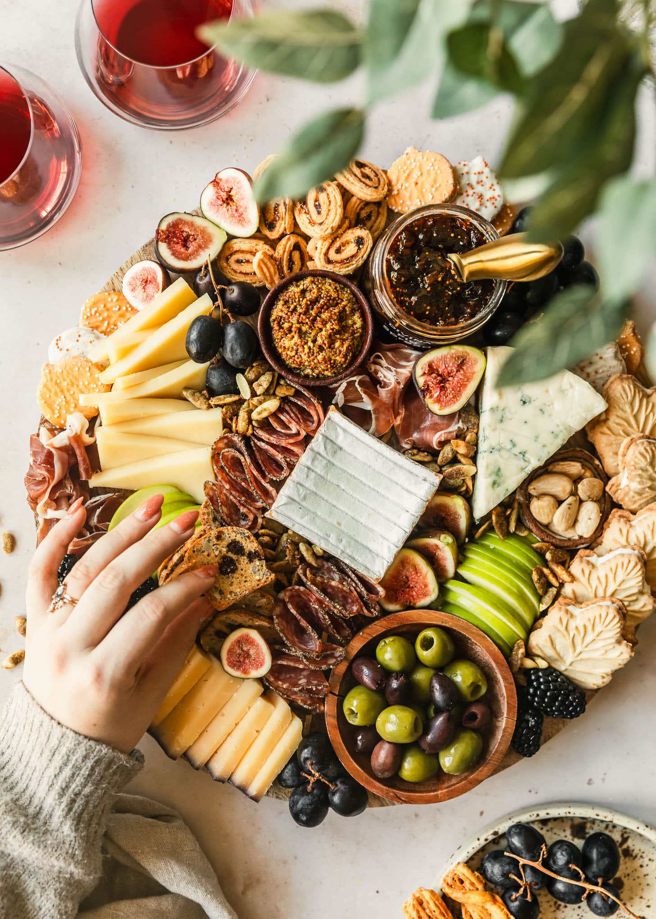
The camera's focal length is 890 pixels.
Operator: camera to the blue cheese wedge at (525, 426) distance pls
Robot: Close to 19.7 in.
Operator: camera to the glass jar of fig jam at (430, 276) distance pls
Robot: Close to 18.9 in.
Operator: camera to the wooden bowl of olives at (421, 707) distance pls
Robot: Close to 20.0 in.
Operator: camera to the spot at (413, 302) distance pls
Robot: Close to 19.0 in.
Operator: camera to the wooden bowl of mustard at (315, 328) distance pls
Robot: Close to 19.1 in.
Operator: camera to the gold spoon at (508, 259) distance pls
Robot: Close to 17.8 in.
